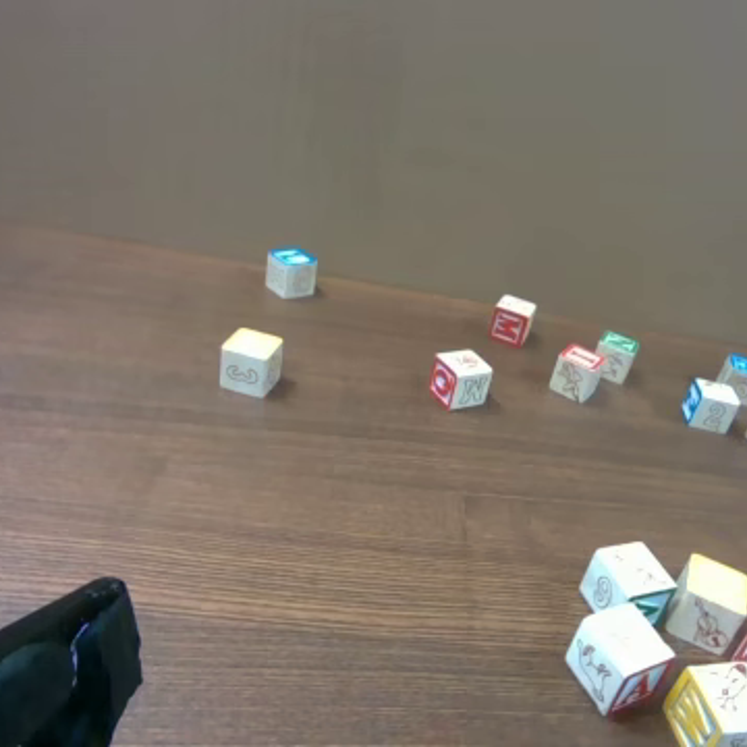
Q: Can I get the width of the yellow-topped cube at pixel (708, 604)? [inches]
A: 1.3
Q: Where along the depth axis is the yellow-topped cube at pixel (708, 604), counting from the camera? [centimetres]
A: 31.7
